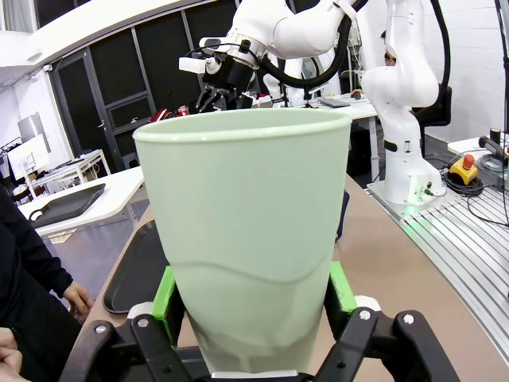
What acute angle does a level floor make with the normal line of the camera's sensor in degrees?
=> 24
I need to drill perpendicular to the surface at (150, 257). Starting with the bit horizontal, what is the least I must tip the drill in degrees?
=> 89
